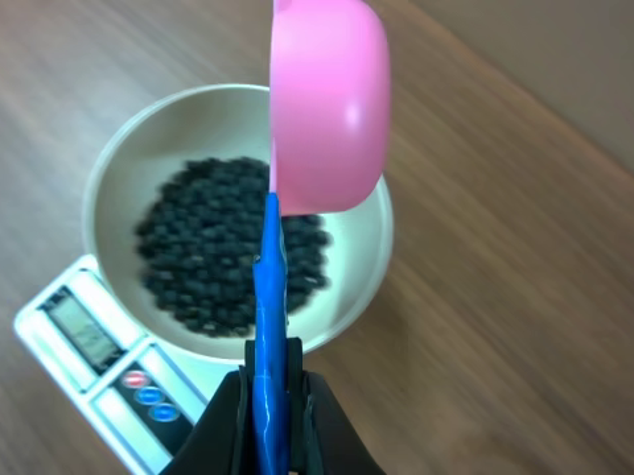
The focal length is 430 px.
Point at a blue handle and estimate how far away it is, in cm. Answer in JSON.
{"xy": [271, 265], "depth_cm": 9.5}
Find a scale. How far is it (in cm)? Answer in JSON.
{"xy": [139, 387], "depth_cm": 27.9}
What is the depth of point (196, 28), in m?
0.411
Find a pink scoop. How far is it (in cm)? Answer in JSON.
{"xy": [329, 57], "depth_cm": 12.0}
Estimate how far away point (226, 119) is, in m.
0.283
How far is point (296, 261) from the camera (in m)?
0.288
